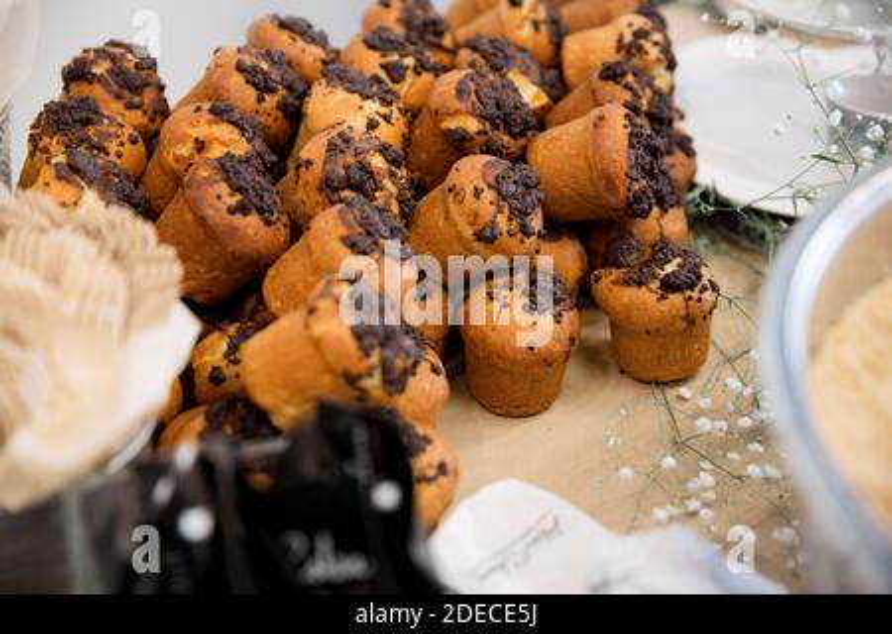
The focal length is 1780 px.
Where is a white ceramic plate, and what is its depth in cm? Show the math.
Location: (760, 115)
Edge pixels: (748, 36), (772, 211)
Size in the image = sqrt((772 - 748)^2 + (211 - 36)^2) = 177 px
Real size: about 11.1 cm
Distance = focal length * real size / size in the image = 1780 * 11.1 / 177 = 111.6 cm
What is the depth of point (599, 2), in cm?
103.6
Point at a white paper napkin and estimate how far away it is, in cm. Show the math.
Location: (569, 551)
Edge pixels: (435, 535), (780, 587)
Size in the image = sqrt((780 - 435)^2 + (587 - 535)^2) = 349 px
Real size: about 14.9 cm
Distance = focal length * real size / size in the image = 1780 * 14.9 / 349 = 76.0 cm
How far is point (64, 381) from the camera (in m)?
0.686
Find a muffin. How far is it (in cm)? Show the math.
Location: (518, 341)
Edge pixels: (508, 417), (532, 272)
Size in the image = sqrt((532 - 508)^2 + (417 - 272)^2) = 147 px
Real size: about 7.1 cm
Distance = focal length * real size / size in the image = 1780 * 7.1 / 147 = 86.0 cm
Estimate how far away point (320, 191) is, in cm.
85.2
